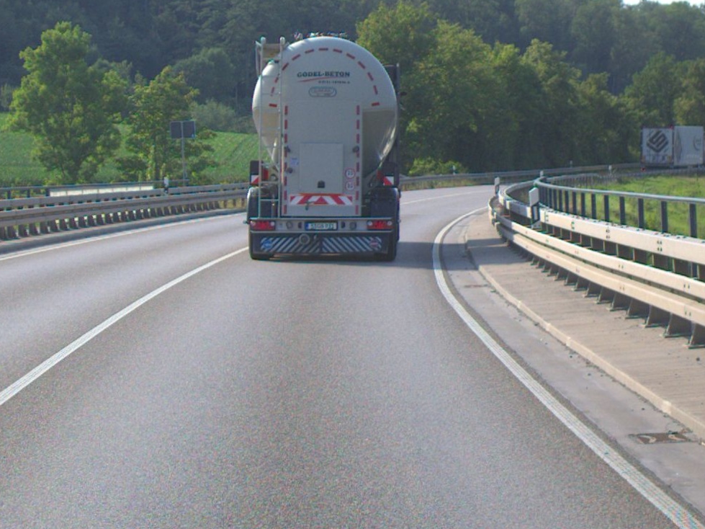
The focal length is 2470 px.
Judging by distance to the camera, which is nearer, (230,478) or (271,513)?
(271,513)

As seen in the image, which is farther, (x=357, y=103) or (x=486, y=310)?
(x=357, y=103)

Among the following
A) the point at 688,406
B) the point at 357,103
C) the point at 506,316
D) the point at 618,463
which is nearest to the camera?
the point at 618,463

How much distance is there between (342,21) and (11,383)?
86.0 feet

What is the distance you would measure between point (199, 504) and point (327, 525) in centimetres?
74

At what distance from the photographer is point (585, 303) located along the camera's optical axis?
75.3ft

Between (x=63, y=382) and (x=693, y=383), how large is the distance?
12.8 feet

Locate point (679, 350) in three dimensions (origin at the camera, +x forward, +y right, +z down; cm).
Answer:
(1730, 227, 59)

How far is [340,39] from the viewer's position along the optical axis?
135 ft

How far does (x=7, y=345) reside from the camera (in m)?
18.7

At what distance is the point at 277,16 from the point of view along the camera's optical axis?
4101 centimetres

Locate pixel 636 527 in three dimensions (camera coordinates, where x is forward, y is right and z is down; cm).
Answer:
(970, 111, 101)

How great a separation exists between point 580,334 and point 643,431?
22.9 ft

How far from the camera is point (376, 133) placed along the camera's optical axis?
40695 mm

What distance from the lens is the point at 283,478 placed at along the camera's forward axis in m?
11.1

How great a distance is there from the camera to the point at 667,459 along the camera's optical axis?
12.0 meters

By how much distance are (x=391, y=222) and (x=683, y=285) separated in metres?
21.5

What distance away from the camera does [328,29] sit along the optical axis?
41.3 meters

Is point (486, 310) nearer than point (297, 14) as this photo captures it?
Yes

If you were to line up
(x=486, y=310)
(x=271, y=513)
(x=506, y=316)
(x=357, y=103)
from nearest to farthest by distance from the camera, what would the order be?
(x=271, y=513) → (x=506, y=316) → (x=486, y=310) → (x=357, y=103)

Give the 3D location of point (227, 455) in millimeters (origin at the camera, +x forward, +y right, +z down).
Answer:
(11785, -600, 902)

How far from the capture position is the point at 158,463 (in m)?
11.4

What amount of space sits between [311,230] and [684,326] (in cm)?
2185
